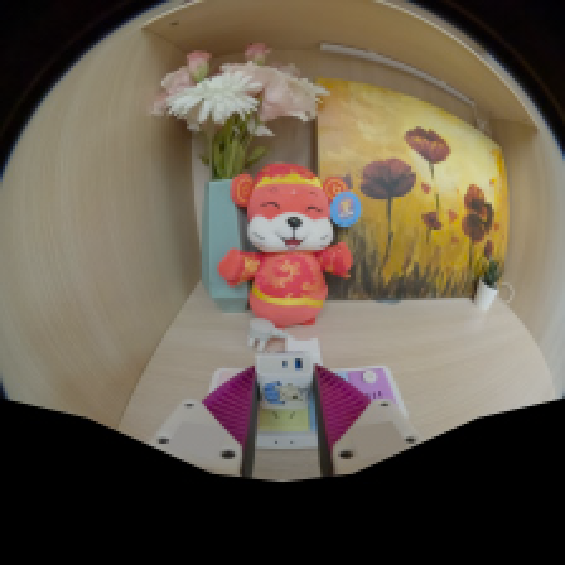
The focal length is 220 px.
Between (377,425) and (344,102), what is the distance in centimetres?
40.9

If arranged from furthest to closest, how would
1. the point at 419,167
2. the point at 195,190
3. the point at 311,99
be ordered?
the point at 195,190
the point at 419,167
the point at 311,99

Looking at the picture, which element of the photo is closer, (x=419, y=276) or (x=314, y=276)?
(x=314, y=276)

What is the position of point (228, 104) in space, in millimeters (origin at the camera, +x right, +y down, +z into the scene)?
(-58, -187, 170)

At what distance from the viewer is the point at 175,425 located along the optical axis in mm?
73

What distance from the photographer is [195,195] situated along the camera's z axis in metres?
0.390

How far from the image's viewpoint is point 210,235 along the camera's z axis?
285 mm

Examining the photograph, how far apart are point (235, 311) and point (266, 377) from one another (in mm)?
221

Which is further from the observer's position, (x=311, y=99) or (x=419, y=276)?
(x=419, y=276)

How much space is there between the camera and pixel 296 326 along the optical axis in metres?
0.319

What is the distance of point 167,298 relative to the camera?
1.042 ft

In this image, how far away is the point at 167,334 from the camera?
30.3cm

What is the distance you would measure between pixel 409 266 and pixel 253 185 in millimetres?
288

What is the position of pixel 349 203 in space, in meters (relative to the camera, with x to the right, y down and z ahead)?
(0.093, -0.111, 0.288)

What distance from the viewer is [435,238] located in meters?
0.322

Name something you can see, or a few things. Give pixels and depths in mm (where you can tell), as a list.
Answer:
- pale flat socket strip [286, 425]: 154 mm
- white cup [490, 293]
- poppy painting [417, 190]: 299 mm
- small white charger [278, 377]: 140 mm
- light wooden table [442, 354]: 245 mm

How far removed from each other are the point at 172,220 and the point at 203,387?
0.259m

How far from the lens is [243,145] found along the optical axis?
25.1 centimetres
